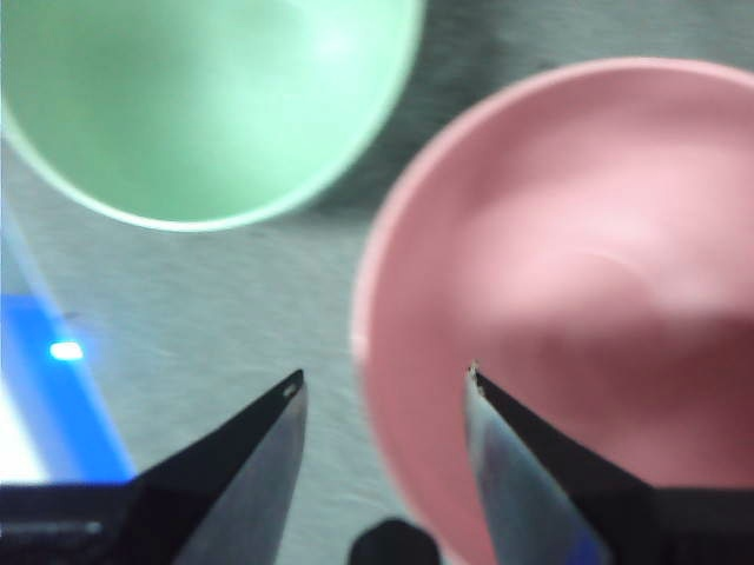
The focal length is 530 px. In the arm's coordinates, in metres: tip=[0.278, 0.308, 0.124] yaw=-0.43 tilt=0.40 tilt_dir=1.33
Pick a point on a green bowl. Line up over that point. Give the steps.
Green bowl: at (202, 106)
Going straight down, the gripper lands at: (398, 378)
Offset right in the image ≈ -0.092 m
Offset up in the image ≈ 0.107 m
Image right, in the arm's axes = (cos(yaw), sin(yaw)) = (cos(-0.43), sin(-0.43)) = (0.909, -0.417)
Image up, in the arm's axes = (-sin(yaw), cos(yaw)) = (0.417, 0.909)
Move = offset right · image right + offset up · image up = -0.092 · (0.909, -0.417) + 0.107 · (0.417, 0.909) = (-0.039, 0.136) m
Goal = tip + move = (0.278, 0.308) + (-0.039, 0.136) = (0.239, 0.444) m
Length of the move = √((-0.039)² + 0.136²) = 0.141 m
Lined up already (within 0.02 m)? 0.141 ≥ 0.02, so no
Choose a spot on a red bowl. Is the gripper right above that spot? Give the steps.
Red bowl: at (566, 306)
Going straight down, the gripper lands at: (398, 378)
Offset right in the image ≈ 0.065 m
Offset up in the image ≈ 0.022 m
Image right, in the arm's axes = (cos(yaw), sin(yaw)) = (cos(-0.43), sin(-0.43)) = (0.909, -0.417)
Image up, in the arm's axes = (-sin(yaw), cos(yaw)) = (0.417, 0.909)
Move = offset right · image right + offset up · image up = 0.065 · (0.909, -0.417) + 0.022 · (0.417, 0.909) = (0.068, -0.007) m
Goal = tip + move = (0.278, 0.308) + (0.068, -0.007) = (0.346, 0.301) m
Length of the move = √(0.068² + (-0.007)²) = 0.068 m
Lined up (within 0.02 m)? 0.068 ≥ 0.02, so no
